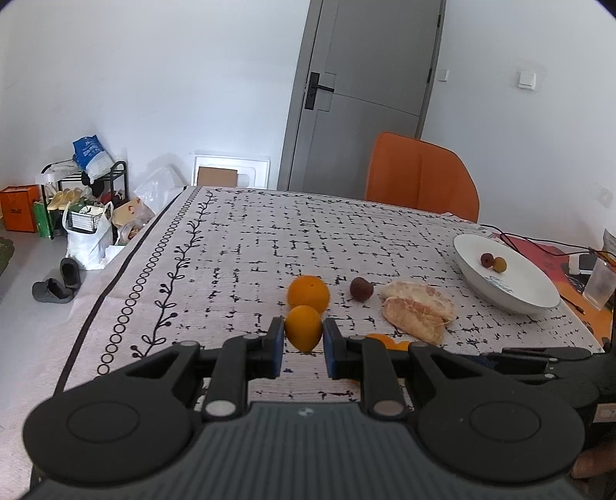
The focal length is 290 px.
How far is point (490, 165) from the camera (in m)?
1.114
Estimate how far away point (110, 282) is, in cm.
24.0
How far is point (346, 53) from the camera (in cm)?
137.8
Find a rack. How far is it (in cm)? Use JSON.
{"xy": [118, 170], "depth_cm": 144.8}
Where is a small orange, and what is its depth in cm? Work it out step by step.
Pixel: (307, 290)
Edge pixels: (288, 288), (329, 297)
Size in pixels = √((329 - 288)² + (297 - 288)²) = 42 px
Actual size ≈ 3.8 cm
Depth = focal length · actual size / size in pixels = 290 · 3.8 / 42 = 26.2 cm
